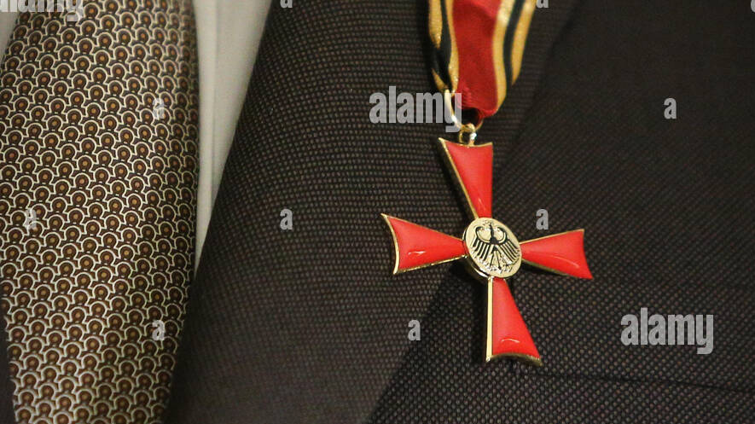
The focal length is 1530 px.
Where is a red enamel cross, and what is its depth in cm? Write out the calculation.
Pixel: (489, 252)
Edge pixels: (438, 140), (541, 361)
Apparent size = sqrt((541 - 438)**2 + (361 - 140)**2) = 244 px
Real size ~ 5.5 cm
Depth = focal length * real size / apparent size = 1530 * 5.5 / 244 = 34.5 cm
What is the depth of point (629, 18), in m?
0.40
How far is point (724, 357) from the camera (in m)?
0.36
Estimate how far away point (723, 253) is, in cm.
37.5
